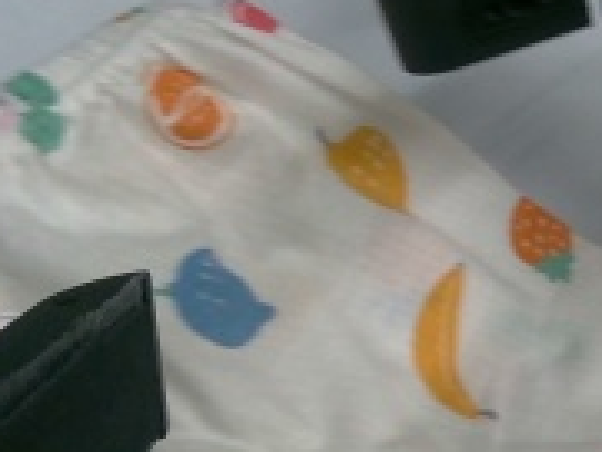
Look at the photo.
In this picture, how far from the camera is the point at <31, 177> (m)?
0.184 meters

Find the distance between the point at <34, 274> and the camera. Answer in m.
0.182 meters

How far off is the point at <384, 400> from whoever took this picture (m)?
0.183 meters

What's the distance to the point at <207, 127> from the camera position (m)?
0.203 meters

